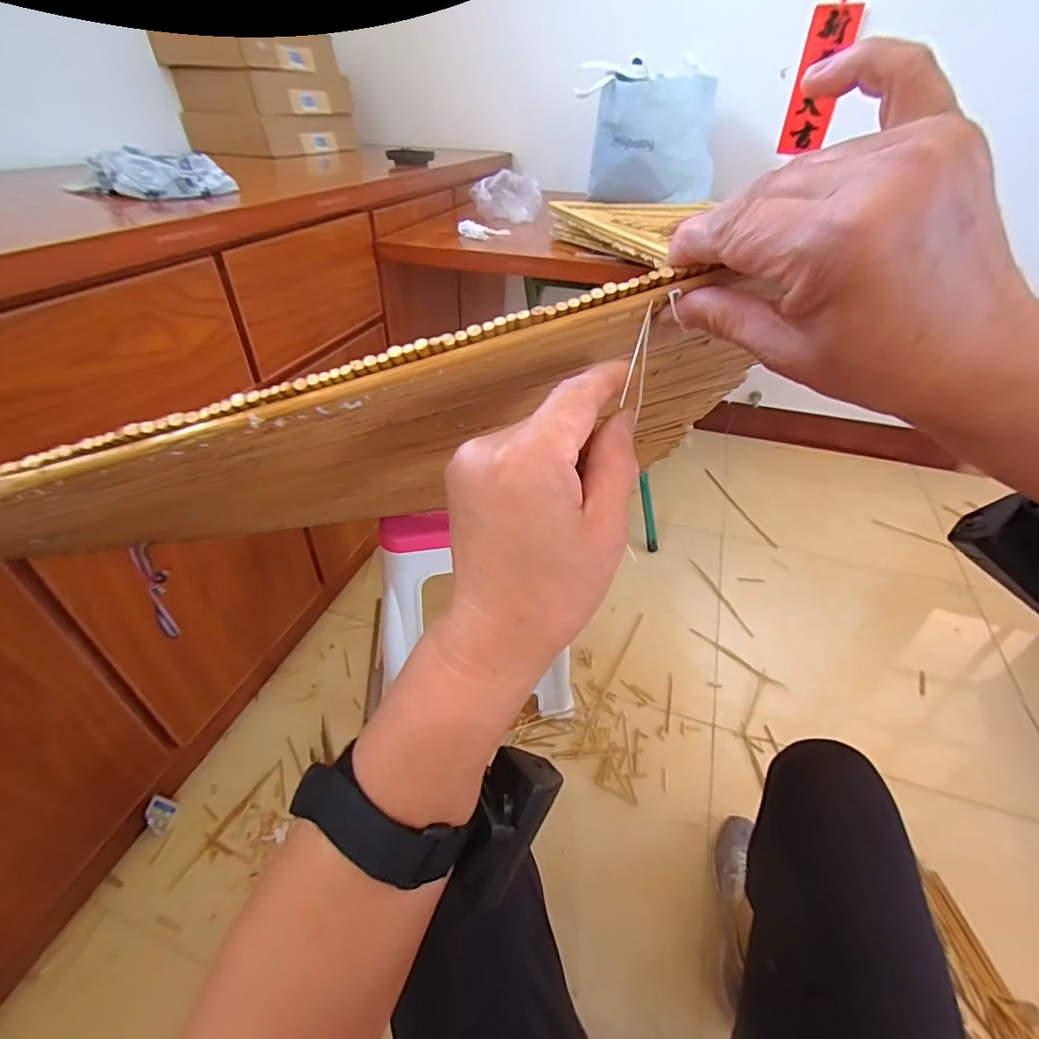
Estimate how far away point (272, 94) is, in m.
1.218
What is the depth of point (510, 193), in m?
1.067
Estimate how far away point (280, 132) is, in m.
1.264
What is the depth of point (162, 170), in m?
0.725
